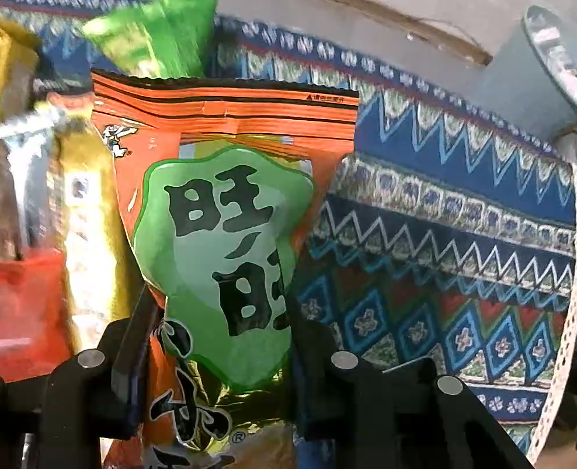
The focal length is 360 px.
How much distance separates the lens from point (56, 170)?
15.8 cm

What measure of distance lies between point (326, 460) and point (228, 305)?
0.174 metres

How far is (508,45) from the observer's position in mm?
529

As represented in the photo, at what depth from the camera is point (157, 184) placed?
0.277 ft

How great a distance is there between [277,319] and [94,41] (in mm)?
178

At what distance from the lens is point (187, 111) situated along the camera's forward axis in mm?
89

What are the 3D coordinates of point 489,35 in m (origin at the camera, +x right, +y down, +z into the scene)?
(0.502, -0.439, 0.661)

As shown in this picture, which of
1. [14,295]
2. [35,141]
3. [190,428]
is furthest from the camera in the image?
[35,141]

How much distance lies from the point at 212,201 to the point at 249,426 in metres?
0.055

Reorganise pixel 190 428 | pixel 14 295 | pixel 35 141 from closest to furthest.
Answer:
pixel 190 428 → pixel 14 295 → pixel 35 141

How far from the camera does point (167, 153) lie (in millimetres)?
86

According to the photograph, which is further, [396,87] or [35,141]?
[396,87]

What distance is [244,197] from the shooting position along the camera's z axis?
86 mm

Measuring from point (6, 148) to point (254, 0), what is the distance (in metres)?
0.720

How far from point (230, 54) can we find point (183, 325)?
0.195m

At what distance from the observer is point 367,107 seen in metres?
0.223

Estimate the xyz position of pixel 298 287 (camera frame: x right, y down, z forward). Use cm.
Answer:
(0.7, 3.2, 21.6)

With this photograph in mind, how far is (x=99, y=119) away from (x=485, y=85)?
77.2 centimetres

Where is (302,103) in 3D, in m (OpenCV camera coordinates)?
(0.005, -0.037, 0.098)

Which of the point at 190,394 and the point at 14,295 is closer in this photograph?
the point at 190,394

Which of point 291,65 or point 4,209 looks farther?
point 291,65

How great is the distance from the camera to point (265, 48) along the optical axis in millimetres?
216

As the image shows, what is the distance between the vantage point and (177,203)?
0.274 ft
